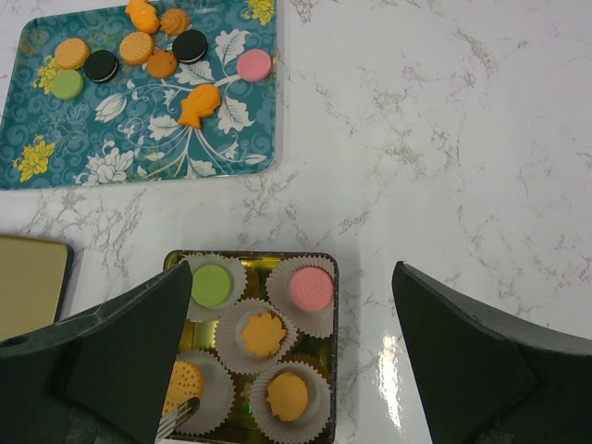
1. I need the 3D location of the green cookie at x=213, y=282 in the camera's coordinate frame (x right, y up, z backward). What is it in cm?
(-8.6, -6.3, -38.3)
